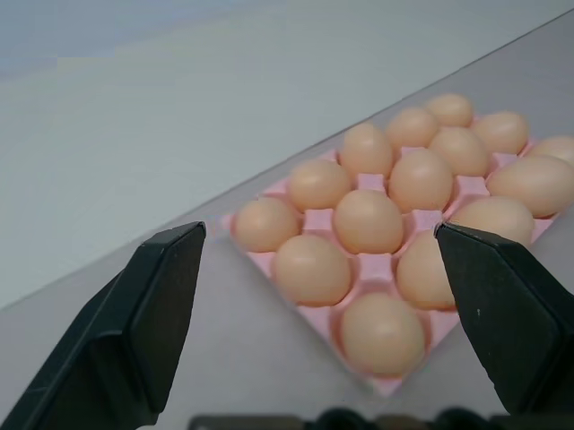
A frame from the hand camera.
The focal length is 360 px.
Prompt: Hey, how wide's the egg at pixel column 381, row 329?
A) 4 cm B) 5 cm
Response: A) 4 cm

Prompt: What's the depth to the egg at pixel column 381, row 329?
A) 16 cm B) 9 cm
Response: A) 16 cm

